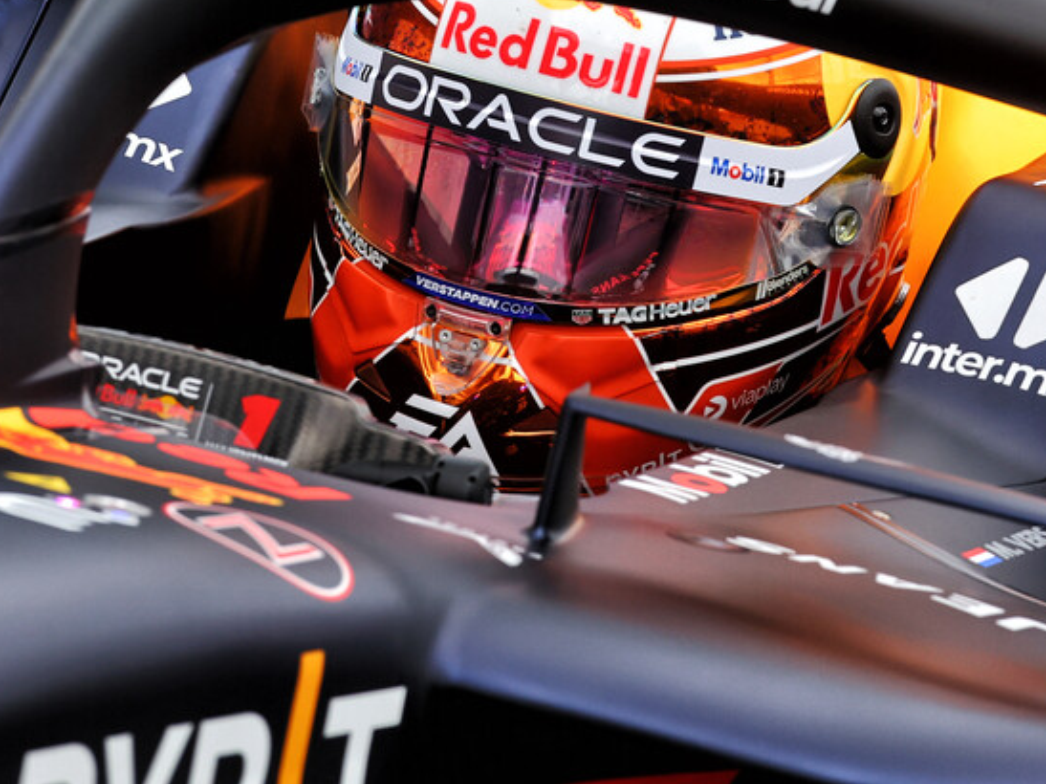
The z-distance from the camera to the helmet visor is 1.56 m.
